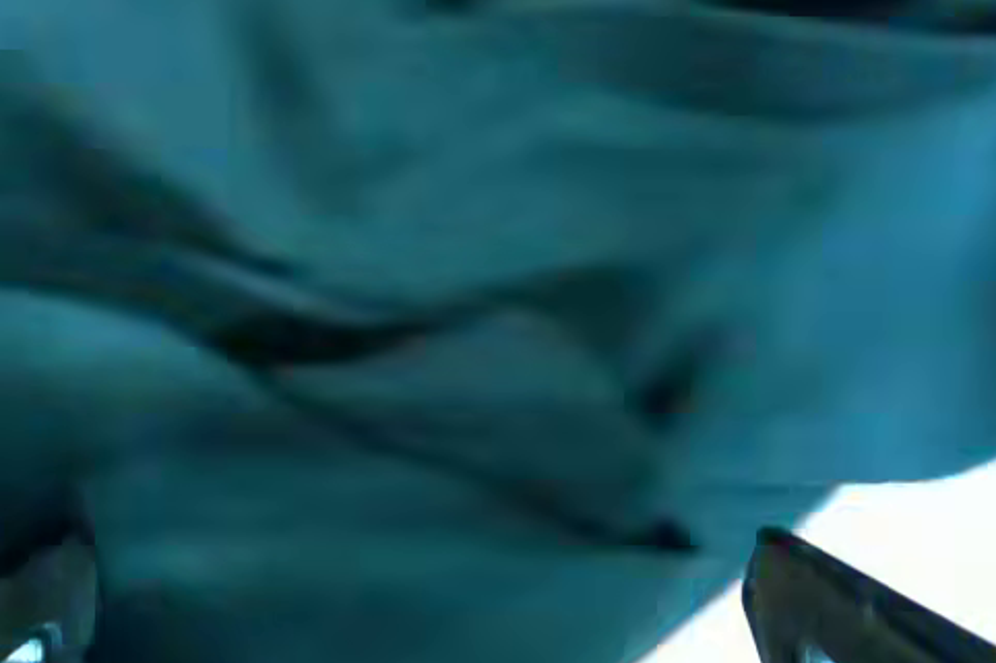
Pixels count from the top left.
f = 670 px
The horizontal and vertical correction to target the cloth at (406,277) is 0.00 metres to the left and 0.03 metres up.
Measured from the camera, the cloth at (406,277) is 0.11 metres away.
